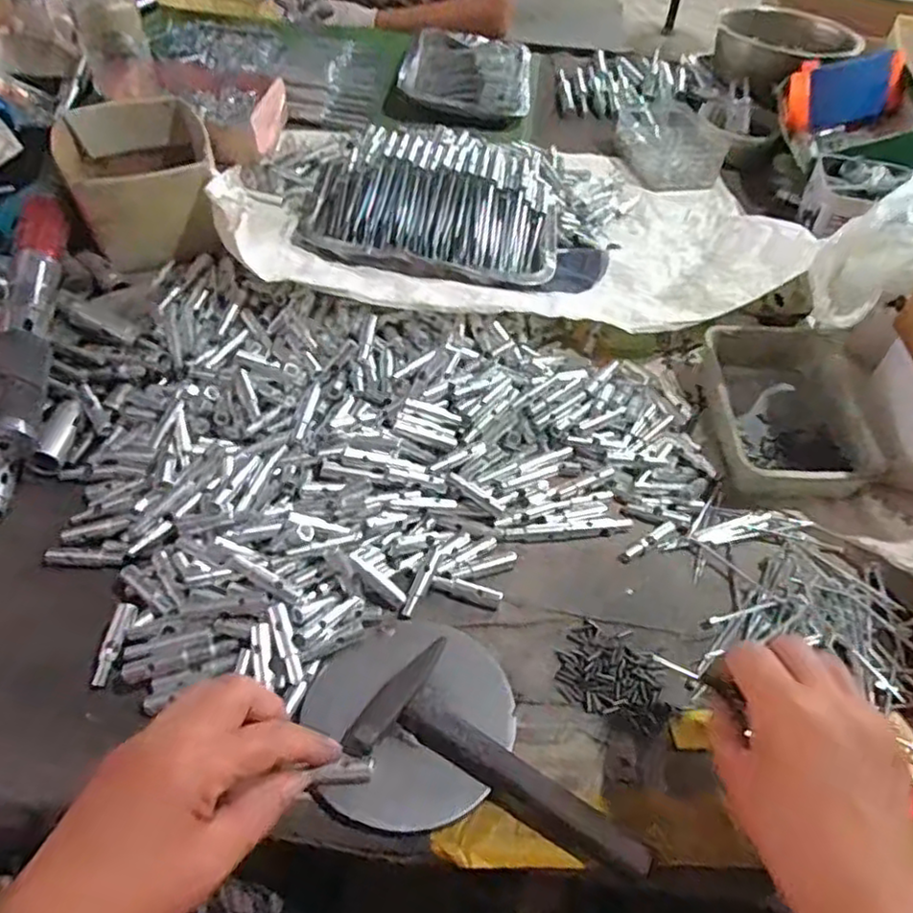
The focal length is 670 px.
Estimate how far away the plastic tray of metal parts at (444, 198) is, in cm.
69.8
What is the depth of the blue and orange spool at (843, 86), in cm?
91.0
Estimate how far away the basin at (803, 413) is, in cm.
60.7
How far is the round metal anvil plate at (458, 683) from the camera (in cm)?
41.1
